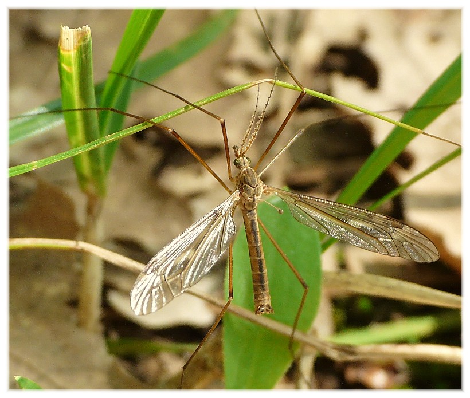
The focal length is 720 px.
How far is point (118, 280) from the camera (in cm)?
12.0
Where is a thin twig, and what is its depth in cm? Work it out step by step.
Pixel: (271, 323)
Opposite edges: (10, 241), (460, 361)
Apparent size = sqrt((460 - 10)^2 + (361 - 241)^2) = 466 px
Real size: about 6.4 cm
Distance = focal length * real size / apparent size = 720 * 6.4 / 466 = 9.9 cm
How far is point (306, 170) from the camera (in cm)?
13.8
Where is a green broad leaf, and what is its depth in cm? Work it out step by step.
Pixel: (287, 291)
Opposite edges: (247, 387), (287, 207)
Apparent size = sqrt((287 - 247)^2 + (387 - 207)^2) = 184 px
Real size: about 2.5 cm
Distance = focal length * real size / apparent size = 720 * 2.5 / 184 = 9.8 cm
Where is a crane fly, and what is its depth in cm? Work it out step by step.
Pixel: (247, 199)
Opposite edges: (138, 276), (416, 230)
Apparent size = sqrt((416 - 138)^2 + (276 - 230)^2) = 282 px
Real size: about 3.7 cm
Distance = focal length * real size / apparent size = 720 * 3.7 / 282 = 9.4 cm
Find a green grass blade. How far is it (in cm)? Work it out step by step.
Pixel: (120, 134)
Opposite edges: (8, 174), (252, 83)
Apparent size = sqrt((252 - 8)^2 + (174 - 83)^2) = 260 px
Real size: about 3.0 cm
Distance = focal length * real size / apparent size = 720 * 3.0 / 260 = 8.3 cm
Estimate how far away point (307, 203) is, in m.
0.100
